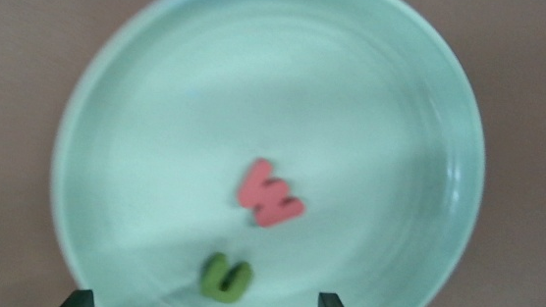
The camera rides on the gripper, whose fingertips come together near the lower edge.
how far forward along the approach axis is the green plate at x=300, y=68 relative to the finger tips
Measure in centimeters. Round it.
about 3cm

Q: in the tool frame, how should the end effector translate to align with the green plate, in centimeters? Round it.
right: 4cm and up: 10cm

